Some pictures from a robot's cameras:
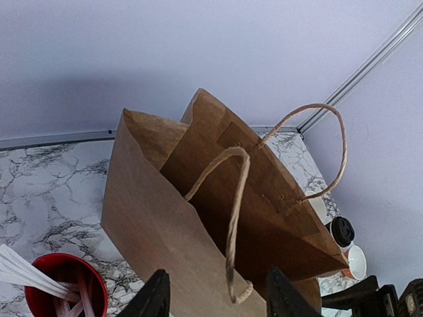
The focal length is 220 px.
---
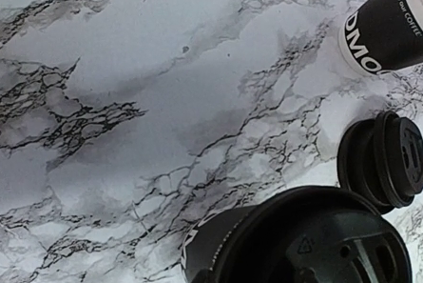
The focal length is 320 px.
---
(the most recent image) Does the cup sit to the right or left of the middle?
Right

